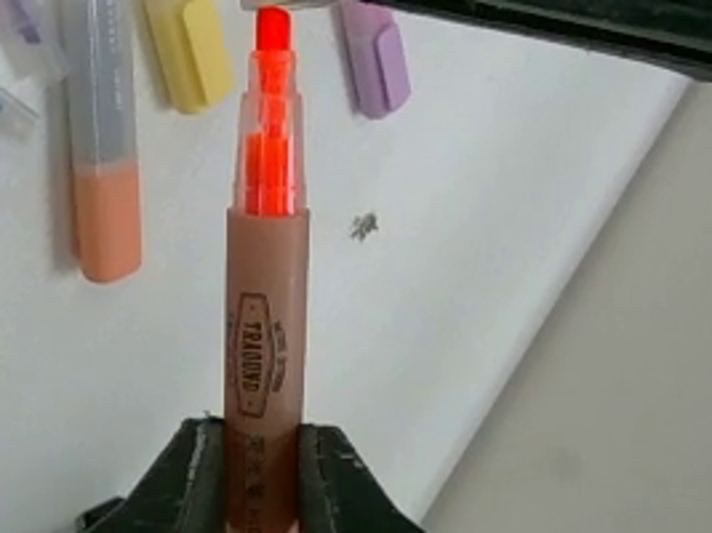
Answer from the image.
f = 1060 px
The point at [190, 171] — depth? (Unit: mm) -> 396 millimetres.
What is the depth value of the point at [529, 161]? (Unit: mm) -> 638 millimetres.
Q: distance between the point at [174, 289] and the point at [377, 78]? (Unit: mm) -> 127 millimetres.
